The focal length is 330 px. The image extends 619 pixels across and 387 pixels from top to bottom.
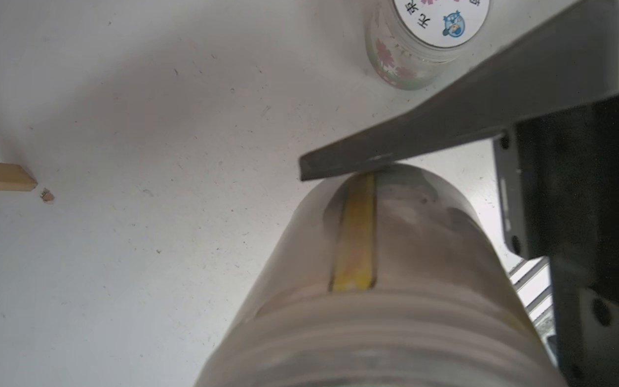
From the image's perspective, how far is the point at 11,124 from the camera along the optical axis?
31.1cm

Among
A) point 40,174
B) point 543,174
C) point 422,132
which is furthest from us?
point 40,174

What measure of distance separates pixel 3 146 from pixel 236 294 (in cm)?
21.0

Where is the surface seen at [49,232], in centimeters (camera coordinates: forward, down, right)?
(31.1, 3.3, -20.9)

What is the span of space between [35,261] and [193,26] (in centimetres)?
22.4

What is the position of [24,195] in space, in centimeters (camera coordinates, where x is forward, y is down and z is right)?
(31.0, 0.4, -22.3)

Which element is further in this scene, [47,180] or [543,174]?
[47,180]

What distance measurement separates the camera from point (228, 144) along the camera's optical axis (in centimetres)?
31.5

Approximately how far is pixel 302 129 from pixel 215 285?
0.512 ft

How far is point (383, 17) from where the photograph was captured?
0.841 ft

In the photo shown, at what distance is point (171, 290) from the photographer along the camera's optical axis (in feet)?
1.031

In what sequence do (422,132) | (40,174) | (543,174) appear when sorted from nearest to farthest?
(422,132) → (543,174) → (40,174)

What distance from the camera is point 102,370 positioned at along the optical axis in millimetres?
314

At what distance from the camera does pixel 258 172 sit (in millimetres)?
315

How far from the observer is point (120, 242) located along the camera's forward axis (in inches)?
12.30

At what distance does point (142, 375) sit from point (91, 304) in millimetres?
74

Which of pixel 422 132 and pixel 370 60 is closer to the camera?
pixel 422 132

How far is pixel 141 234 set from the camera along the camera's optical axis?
31.3 centimetres

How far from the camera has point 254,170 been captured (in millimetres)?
315

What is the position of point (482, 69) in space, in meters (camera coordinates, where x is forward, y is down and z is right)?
(0.077, -0.028, 0.042)

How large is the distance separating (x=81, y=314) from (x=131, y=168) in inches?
4.92

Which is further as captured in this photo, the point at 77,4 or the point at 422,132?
the point at 77,4

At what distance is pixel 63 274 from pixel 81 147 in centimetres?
10.0
